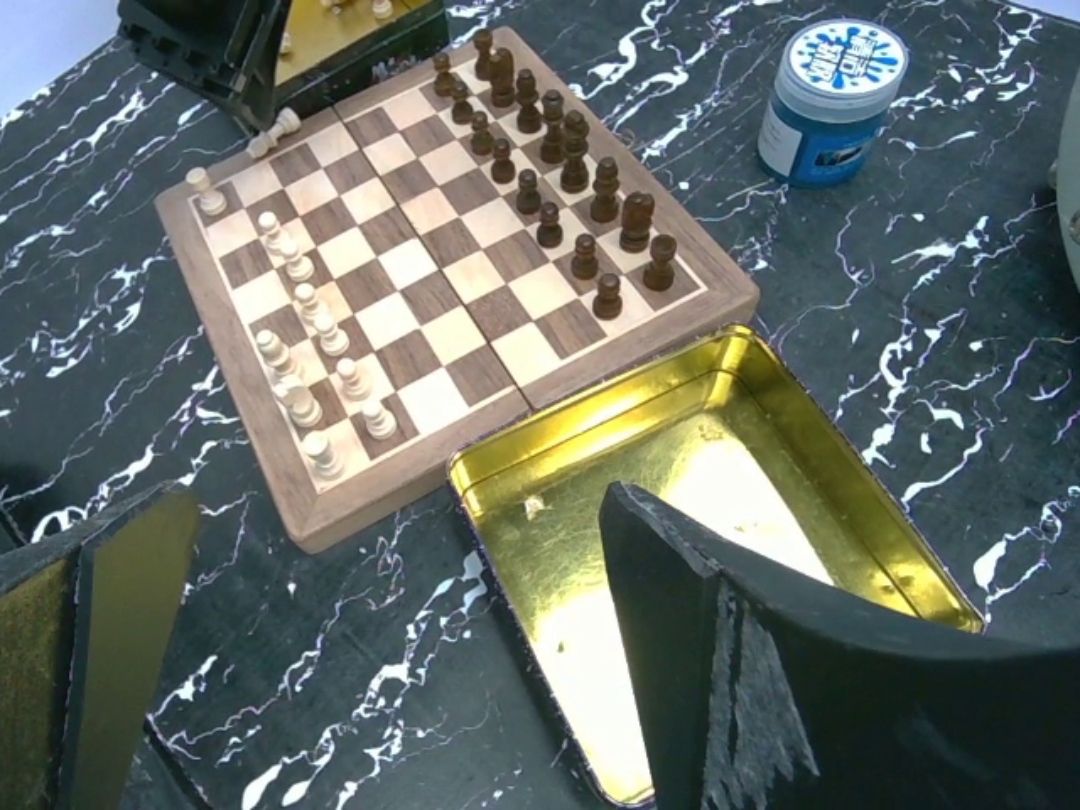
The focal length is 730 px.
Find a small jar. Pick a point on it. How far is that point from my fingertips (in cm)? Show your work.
Where the fingertips would meet: at (392, 499), depth ≈ 14.9 cm
Small jar: at (844, 58), depth ≈ 40.4 cm
Ahead = object depth - fingertip depth = 40.4 - 14.9 = 25.5 cm
Right of the fingertips ≈ 23.8 cm
Down from the fingertips ≈ -21.5 cm
Total distance = √(ahead² + right² + down²) = √(25.5² + 23.8² + (-21.5)²) = 41.0 cm
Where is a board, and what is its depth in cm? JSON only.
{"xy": [458, 302], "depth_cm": 42.7}
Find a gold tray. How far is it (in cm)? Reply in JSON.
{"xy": [706, 429], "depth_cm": 38.8}
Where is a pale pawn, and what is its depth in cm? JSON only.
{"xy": [333, 338], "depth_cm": 42.1}
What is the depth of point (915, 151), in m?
0.45
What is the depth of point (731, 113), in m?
0.49
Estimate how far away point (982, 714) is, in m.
0.05
